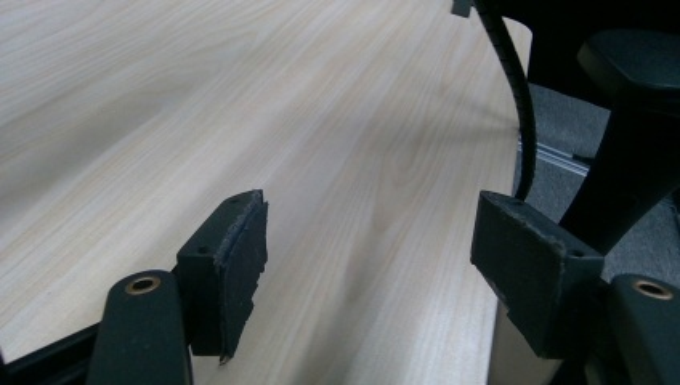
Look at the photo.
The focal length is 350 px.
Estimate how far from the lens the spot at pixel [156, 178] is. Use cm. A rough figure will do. 19 cm.
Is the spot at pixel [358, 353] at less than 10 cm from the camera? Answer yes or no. No.
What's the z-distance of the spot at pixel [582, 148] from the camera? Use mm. 1324 mm.
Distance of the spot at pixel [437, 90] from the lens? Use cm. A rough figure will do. 29 cm.
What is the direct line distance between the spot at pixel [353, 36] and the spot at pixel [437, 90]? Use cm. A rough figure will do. 10 cm.
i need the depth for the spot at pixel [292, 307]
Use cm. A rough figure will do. 16 cm.
